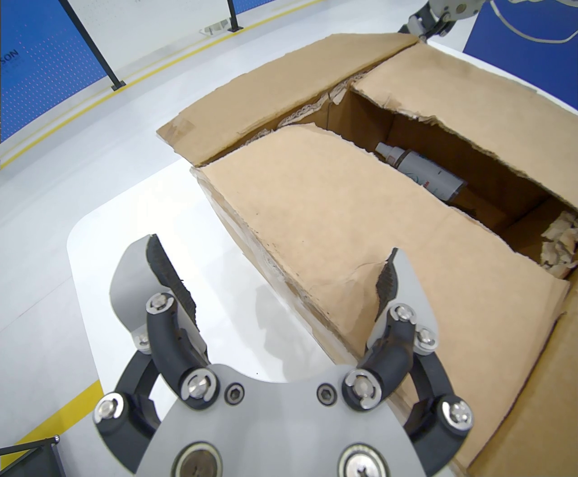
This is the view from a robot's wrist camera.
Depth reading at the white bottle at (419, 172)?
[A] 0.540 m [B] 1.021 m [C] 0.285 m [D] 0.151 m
C
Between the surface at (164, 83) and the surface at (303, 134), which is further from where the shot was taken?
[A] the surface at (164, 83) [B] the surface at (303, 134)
A
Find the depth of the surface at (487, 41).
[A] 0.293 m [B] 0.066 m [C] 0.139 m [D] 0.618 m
D
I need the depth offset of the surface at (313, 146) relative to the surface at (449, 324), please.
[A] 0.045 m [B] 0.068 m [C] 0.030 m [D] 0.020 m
B
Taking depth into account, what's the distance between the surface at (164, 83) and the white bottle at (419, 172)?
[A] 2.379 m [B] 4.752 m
A
